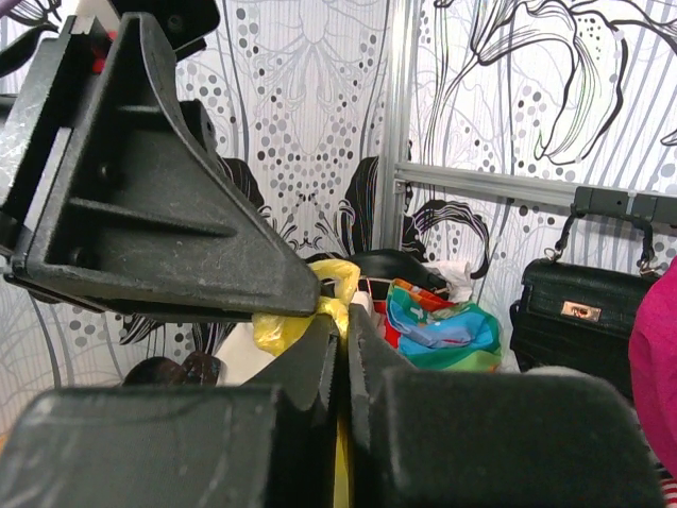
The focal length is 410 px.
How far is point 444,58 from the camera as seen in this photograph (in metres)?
0.71

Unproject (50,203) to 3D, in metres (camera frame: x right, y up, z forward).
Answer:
(-0.083, 0.015, 0.119)

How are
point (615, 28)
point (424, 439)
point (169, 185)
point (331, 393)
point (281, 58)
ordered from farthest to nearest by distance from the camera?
1. point (281, 58)
2. point (615, 28)
3. point (169, 185)
4. point (331, 393)
5. point (424, 439)

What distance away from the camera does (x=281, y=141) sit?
0.70 meters

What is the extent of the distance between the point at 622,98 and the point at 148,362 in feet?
2.49

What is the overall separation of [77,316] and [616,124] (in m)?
0.78

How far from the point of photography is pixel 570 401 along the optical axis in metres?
0.03

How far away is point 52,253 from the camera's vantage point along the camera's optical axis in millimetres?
114

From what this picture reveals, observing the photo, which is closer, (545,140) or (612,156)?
(612,156)

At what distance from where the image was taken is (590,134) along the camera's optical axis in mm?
538

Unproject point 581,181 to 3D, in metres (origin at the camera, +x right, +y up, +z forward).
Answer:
(0.330, 0.099, 0.555)

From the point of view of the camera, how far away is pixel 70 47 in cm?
13.6

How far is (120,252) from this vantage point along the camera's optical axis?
0.13 metres

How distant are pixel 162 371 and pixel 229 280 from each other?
1.965 ft

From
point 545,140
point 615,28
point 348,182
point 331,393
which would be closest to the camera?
point 331,393

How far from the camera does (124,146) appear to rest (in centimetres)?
13.6

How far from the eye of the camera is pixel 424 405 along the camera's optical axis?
32mm

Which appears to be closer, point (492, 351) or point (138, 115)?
point (138, 115)

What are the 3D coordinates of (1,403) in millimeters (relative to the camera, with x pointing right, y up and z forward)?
(-474, -210, 573)

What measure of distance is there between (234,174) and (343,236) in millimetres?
264

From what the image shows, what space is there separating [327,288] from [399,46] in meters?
0.74

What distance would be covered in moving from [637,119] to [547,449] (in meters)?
0.60
